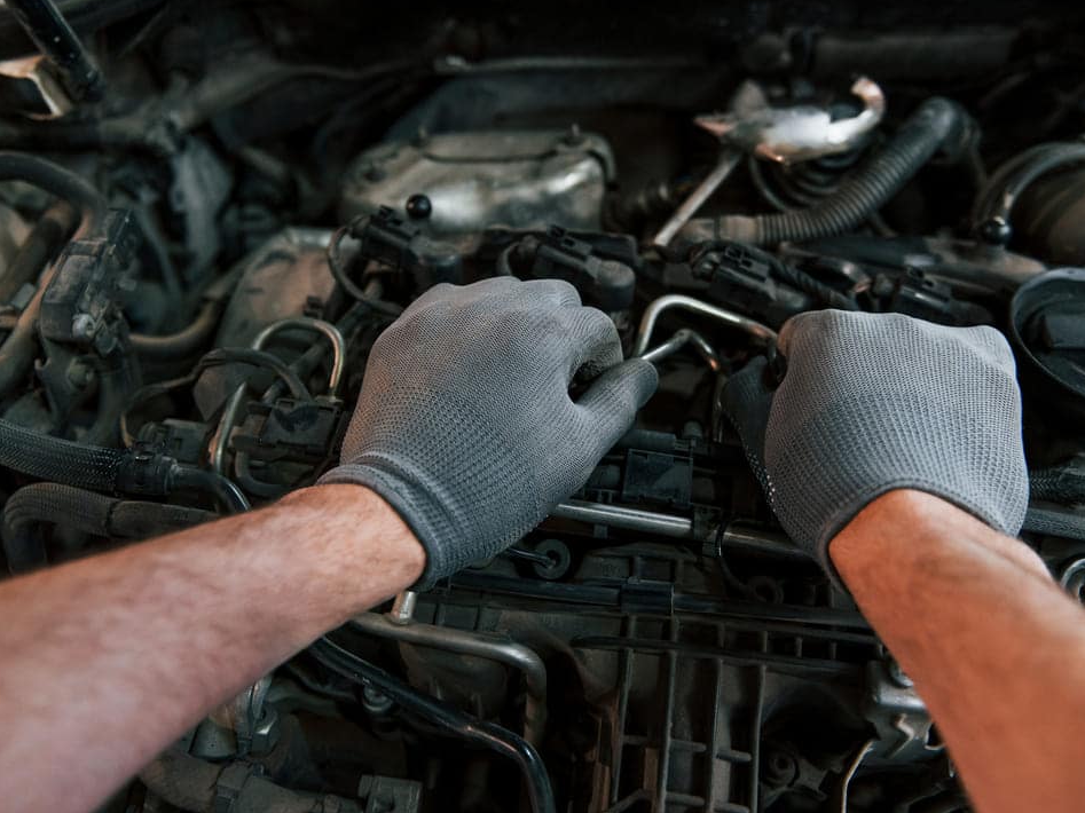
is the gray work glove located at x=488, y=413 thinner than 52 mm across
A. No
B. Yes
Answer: A.
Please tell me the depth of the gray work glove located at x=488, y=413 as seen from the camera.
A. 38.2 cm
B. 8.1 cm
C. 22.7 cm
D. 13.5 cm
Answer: A.
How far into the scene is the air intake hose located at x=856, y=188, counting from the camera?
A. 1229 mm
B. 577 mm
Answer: B.
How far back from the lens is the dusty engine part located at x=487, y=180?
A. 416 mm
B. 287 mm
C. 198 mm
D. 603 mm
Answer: D.
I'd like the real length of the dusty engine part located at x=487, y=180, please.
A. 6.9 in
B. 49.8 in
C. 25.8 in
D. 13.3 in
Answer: A.
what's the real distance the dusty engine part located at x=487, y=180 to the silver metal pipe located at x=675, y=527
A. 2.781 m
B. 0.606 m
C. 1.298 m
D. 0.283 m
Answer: D.
